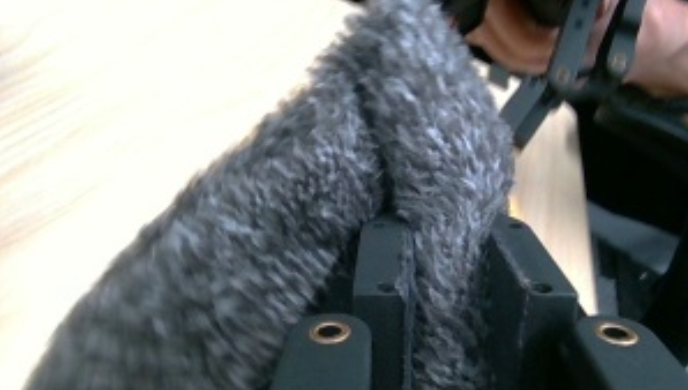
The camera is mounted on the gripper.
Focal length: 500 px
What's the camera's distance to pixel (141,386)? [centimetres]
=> 9.5
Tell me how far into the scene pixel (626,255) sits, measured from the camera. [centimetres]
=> 143.9
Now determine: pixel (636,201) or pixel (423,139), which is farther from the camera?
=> pixel (636,201)
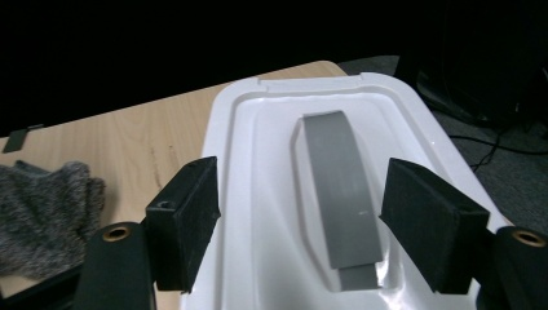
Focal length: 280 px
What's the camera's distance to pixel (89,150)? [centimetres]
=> 38.1
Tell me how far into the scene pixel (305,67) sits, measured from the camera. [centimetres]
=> 51.8
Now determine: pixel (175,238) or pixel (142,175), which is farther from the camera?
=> pixel (142,175)
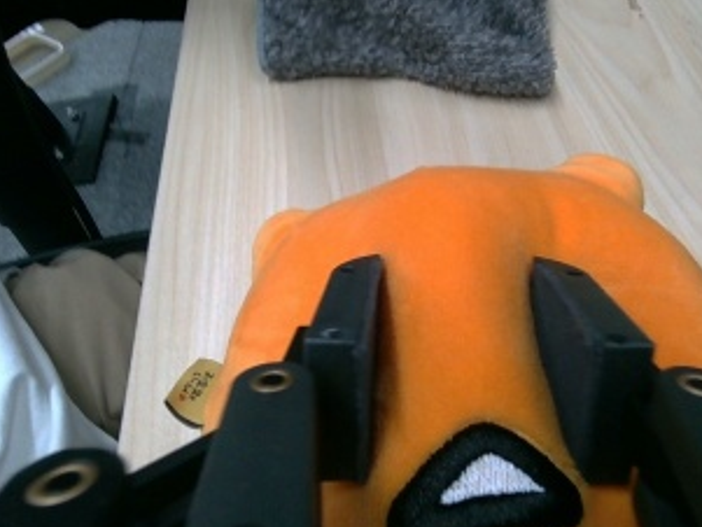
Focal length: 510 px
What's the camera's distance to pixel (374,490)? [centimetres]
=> 7.9
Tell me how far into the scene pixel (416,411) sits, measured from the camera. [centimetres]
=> 8.5
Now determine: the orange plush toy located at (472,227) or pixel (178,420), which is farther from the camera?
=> pixel (178,420)
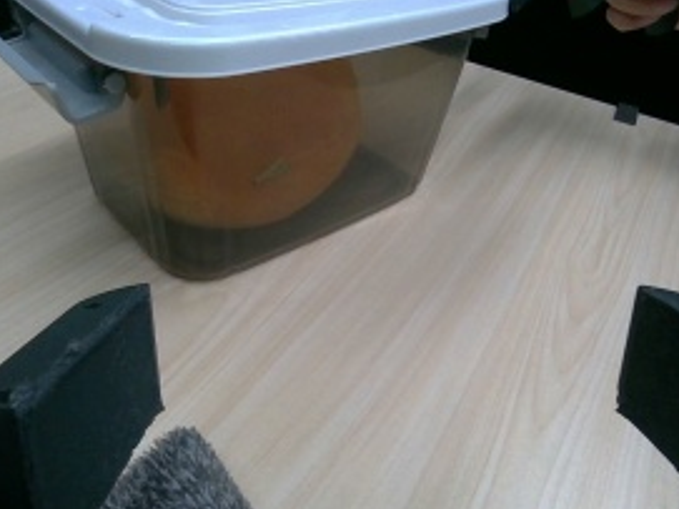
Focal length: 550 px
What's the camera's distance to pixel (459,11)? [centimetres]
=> 27.9
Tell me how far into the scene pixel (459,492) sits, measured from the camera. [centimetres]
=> 21.3
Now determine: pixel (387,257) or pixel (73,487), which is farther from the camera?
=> pixel (387,257)
